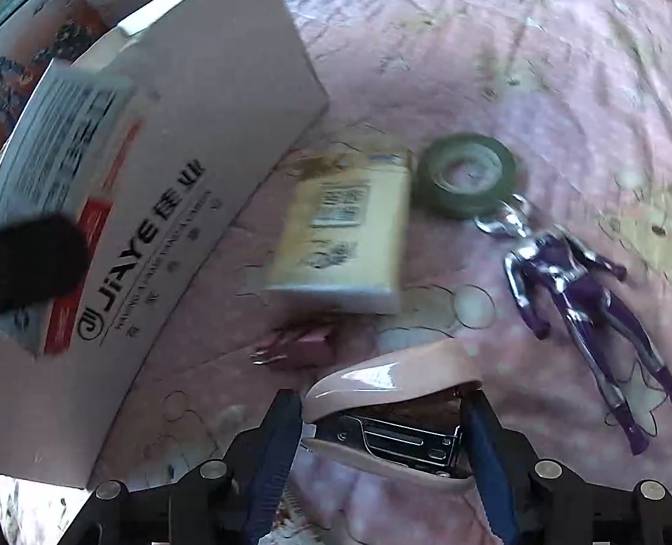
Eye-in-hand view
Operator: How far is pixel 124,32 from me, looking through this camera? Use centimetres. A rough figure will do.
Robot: 26 centimetres
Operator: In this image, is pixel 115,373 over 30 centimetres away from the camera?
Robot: no
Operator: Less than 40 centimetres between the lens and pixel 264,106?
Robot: yes
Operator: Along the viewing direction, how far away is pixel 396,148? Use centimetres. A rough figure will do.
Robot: 20 centimetres
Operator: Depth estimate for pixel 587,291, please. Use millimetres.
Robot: 111 millimetres
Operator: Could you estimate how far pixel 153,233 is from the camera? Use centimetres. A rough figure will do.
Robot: 16 centimetres
